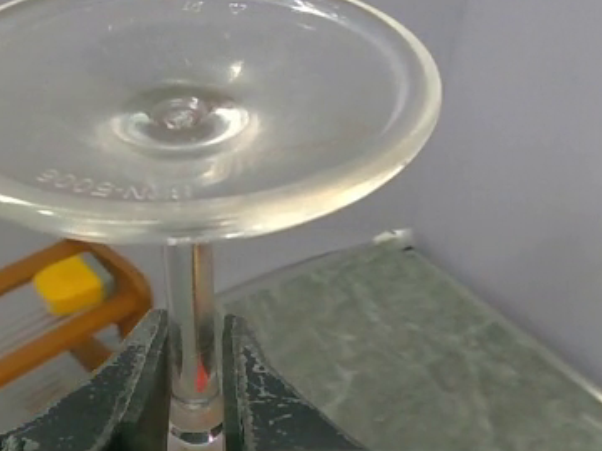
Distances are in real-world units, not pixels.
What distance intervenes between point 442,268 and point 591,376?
0.914ft

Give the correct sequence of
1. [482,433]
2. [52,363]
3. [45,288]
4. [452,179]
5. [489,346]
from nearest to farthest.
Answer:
[45,288], [52,363], [482,433], [489,346], [452,179]

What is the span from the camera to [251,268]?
38.72 inches

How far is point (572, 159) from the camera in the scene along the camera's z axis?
2.856ft

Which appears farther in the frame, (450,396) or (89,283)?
(450,396)

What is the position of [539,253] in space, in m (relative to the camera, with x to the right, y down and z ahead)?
(0.330, 0.039, 0.950)

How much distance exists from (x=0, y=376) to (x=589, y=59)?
2.416 feet

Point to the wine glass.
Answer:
[173, 104]

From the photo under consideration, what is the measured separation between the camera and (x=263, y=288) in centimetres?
97.8

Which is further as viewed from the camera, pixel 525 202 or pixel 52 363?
pixel 525 202

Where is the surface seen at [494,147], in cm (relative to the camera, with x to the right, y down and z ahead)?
(27.0, -10.9, 96.4)

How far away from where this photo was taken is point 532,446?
78.9cm

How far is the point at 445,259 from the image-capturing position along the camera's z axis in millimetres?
1103

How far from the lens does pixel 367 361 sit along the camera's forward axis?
2.871ft

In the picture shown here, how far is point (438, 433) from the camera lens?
2.586ft

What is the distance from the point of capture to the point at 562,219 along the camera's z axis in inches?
35.63

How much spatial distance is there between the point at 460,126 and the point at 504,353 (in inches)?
13.17

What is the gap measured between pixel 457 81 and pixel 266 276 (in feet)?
1.310
